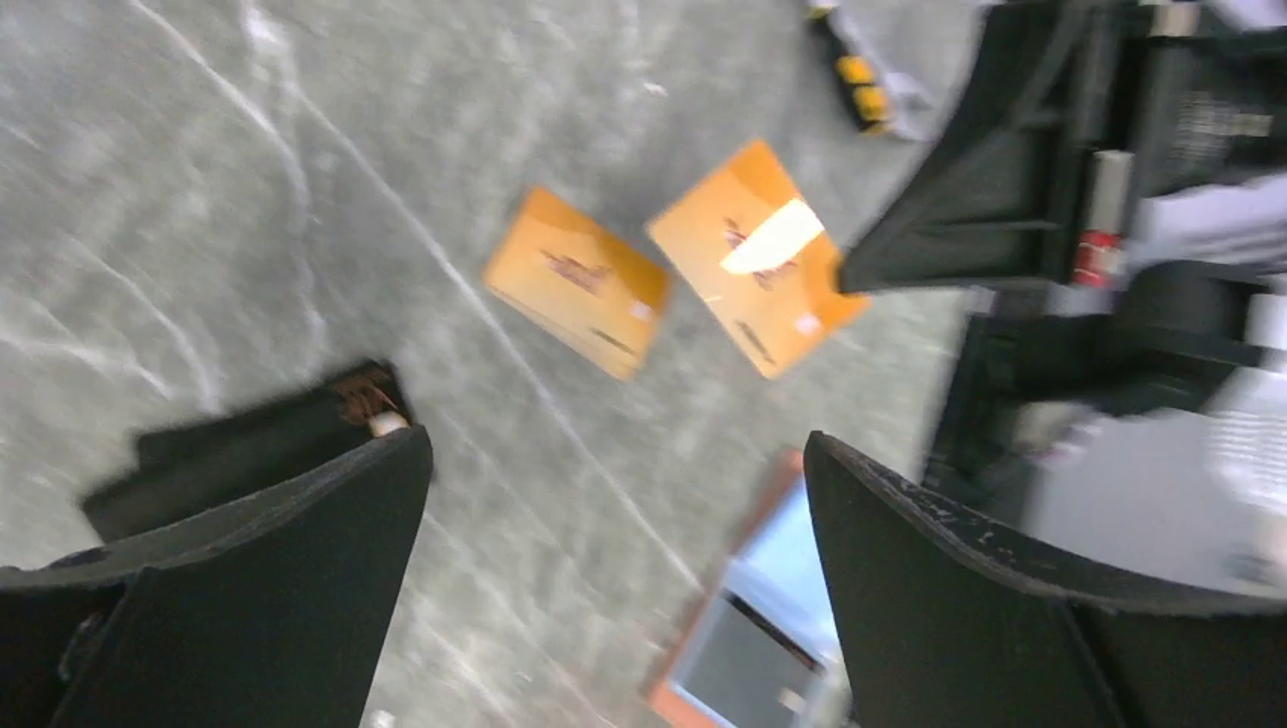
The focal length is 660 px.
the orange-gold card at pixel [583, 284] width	5.7 centimeters.
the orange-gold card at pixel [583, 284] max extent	8.6 centimeters.
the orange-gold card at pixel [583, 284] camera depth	31.4 centimeters.
